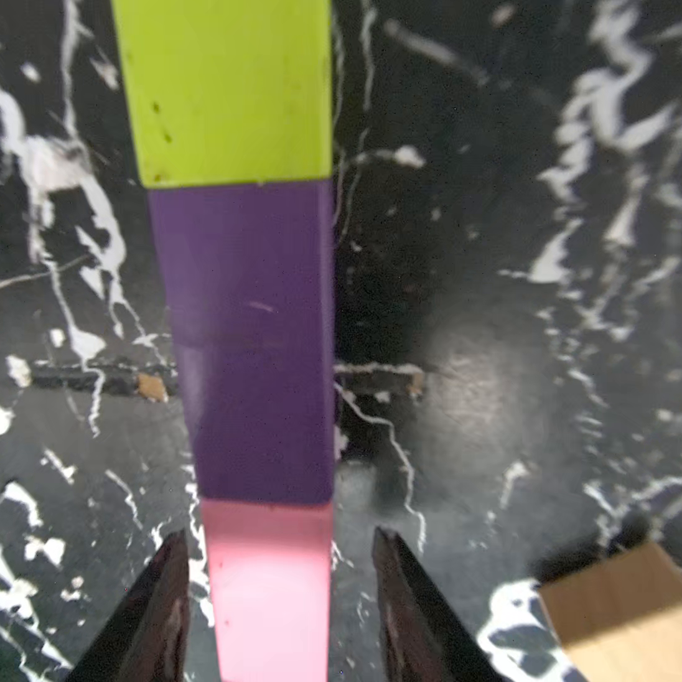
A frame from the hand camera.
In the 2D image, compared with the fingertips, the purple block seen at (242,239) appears higher.
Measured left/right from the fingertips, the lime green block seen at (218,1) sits 0.4 inches to the left.
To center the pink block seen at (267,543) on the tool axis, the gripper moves 0.2 inches to the left and 0.3 inches up.
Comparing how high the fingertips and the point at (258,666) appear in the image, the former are higher.
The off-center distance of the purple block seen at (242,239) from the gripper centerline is 0.3 inches to the left.
